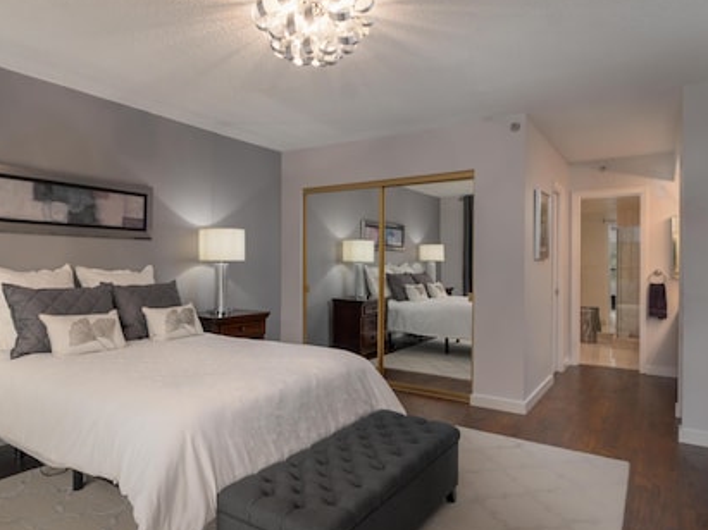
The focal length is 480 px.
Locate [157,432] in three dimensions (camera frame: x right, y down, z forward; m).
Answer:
(-0.77, 0.65, 1.76)

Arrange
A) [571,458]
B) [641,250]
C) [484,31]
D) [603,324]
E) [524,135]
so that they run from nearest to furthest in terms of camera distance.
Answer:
[484,31] < [571,458] < [524,135] < [641,250] < [603,324]

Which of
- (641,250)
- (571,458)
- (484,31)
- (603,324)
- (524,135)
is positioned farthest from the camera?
(603,324)

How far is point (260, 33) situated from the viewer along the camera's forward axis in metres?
2.71

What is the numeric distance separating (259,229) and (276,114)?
1534 mm

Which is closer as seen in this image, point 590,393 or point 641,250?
point 590,393

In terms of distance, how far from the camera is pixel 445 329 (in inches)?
191

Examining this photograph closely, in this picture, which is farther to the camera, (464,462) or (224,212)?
(224,212)

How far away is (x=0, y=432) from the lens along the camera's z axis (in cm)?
232

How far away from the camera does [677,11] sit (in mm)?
2677

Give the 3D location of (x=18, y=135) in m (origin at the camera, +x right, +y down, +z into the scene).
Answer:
(-2.37, -0.92, 3.04)

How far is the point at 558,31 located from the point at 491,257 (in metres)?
2.03

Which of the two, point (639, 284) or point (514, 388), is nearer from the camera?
point (514, 388)

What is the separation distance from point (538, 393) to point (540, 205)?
5.78 ft

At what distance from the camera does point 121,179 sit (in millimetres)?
3755

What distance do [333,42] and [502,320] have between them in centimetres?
290

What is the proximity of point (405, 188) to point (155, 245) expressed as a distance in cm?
251

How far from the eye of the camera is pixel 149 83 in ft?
11.1

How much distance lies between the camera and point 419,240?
16.1 feet

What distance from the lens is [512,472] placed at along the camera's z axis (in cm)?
305

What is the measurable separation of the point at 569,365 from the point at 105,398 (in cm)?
561

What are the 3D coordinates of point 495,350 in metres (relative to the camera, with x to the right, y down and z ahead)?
(1.20, 0.74, 4.41)

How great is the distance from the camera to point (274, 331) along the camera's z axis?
554 centimetres
